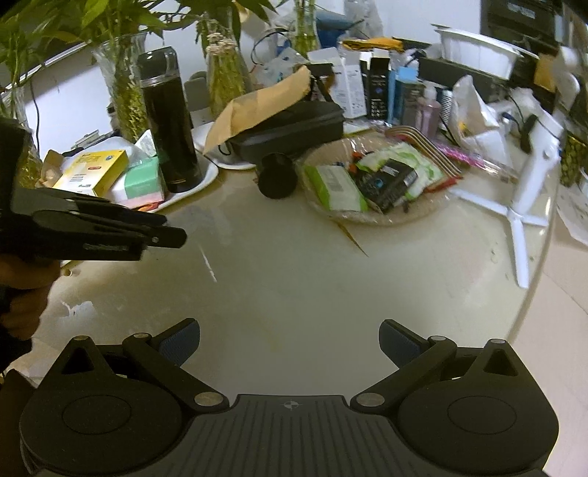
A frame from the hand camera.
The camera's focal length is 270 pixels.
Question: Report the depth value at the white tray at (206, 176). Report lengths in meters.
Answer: 0.446 m.

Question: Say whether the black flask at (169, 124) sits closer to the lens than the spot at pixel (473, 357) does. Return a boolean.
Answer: False

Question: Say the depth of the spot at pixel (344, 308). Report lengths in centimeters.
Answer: 26.3 cm.

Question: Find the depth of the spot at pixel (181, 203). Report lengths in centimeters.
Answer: 41.1 cm.

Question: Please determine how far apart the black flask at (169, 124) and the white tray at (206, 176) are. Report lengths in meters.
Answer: 0.119 m.

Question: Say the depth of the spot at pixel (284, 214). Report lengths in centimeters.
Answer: 37.0 cm.

